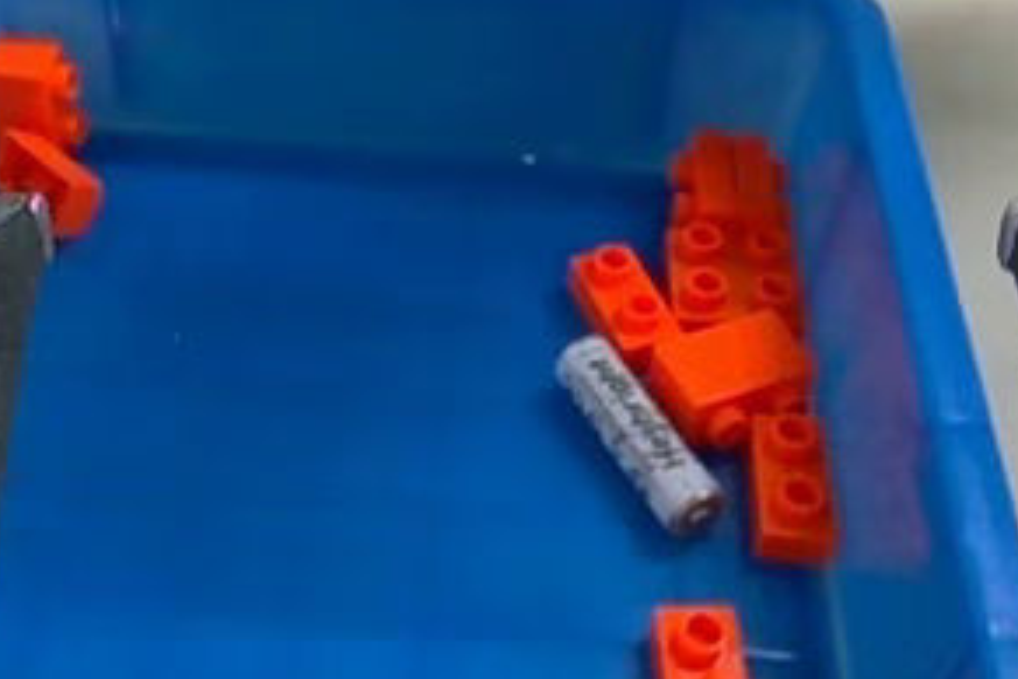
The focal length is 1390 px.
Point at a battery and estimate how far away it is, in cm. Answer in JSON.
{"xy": [627, 418], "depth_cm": 28.3}
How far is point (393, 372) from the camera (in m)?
0.308
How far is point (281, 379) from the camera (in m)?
0.308
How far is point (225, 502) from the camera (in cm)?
28.2
